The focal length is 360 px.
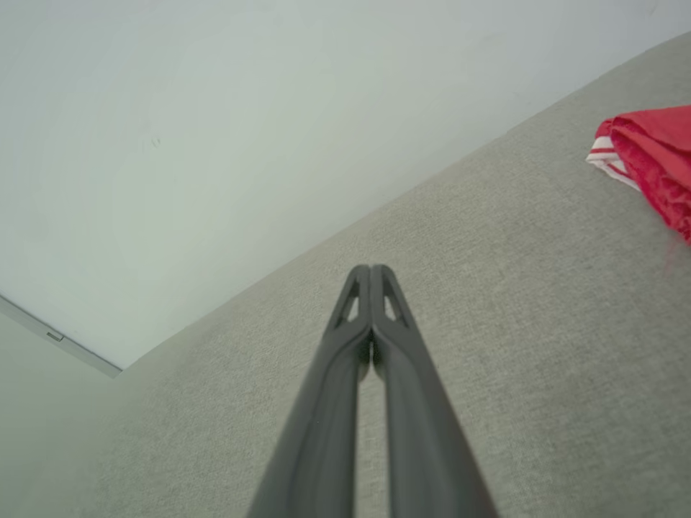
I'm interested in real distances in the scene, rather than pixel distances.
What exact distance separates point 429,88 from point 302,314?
0.418 m

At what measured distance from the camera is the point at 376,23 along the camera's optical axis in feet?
1.659

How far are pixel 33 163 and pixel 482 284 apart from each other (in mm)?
858

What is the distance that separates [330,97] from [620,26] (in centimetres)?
44.6

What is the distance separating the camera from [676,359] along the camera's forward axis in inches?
5.58

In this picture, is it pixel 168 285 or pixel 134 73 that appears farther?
pixel 168 285

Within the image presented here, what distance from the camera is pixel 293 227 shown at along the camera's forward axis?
71.7 cm

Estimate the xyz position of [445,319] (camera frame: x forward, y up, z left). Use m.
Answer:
(0.236, -0.041, -0.068)

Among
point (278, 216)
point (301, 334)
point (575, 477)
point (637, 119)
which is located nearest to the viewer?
point (575, 477)

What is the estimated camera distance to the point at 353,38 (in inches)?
20.44

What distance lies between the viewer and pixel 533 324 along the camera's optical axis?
0.636ft

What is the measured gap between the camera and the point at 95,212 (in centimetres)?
74.0

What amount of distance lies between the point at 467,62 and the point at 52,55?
2.201 ft

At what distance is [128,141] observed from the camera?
646 millimetres

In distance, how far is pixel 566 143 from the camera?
0.965ft

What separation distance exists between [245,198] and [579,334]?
2.043 feet

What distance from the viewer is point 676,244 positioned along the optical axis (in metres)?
0.174

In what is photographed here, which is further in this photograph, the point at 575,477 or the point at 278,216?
the point at 278,216

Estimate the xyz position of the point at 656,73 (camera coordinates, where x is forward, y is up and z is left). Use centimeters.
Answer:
(29.3, 17.1, -28.6)

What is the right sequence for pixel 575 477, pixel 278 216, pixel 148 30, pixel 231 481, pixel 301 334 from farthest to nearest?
pixel 278 216
pixel 148 30
pixel 301 334
pixel 231 481
pixel 575 477

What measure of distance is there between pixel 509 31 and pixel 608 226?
433 mm

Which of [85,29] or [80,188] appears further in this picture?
[80,188]

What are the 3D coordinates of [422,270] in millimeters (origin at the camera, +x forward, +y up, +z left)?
(287, -9, -63)
